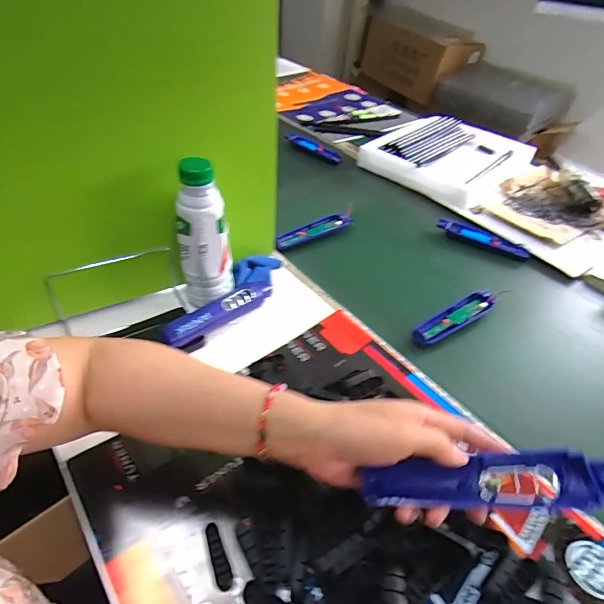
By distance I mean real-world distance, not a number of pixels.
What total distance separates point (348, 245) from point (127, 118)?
0.463 meters

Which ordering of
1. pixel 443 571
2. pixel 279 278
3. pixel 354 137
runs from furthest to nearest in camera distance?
pixel 354 137, pixel 279 278, pixel 443 571

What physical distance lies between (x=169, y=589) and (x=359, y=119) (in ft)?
4.047

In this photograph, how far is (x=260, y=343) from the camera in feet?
1.869

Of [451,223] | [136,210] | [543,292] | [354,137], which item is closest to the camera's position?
[136,210]

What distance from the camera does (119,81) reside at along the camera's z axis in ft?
0.932

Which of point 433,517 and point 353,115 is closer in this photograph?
point 433,517

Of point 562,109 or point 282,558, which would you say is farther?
point 562,109

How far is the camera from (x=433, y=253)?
2.507 ft

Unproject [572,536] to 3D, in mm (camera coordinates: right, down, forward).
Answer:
(252, 219, 367)

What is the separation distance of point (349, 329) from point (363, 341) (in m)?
0.025

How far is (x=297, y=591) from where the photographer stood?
12.26 inches

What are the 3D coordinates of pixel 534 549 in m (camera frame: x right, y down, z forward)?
(0.210, 0.224, 0.357)

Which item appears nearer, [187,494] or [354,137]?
[187,494]

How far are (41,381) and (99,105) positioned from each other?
0.221 m

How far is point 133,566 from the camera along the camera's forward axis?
1.051ft

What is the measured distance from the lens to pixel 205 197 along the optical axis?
17.95 inches

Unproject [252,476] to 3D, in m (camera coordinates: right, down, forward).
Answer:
(-0.047, 0.167, 0.378)

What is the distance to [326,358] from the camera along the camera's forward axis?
0.504 meters

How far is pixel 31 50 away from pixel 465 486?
16.33 inches

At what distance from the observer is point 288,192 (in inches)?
36.78

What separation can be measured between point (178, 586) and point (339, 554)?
0.132m

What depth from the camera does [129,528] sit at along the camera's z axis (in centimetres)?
34.8
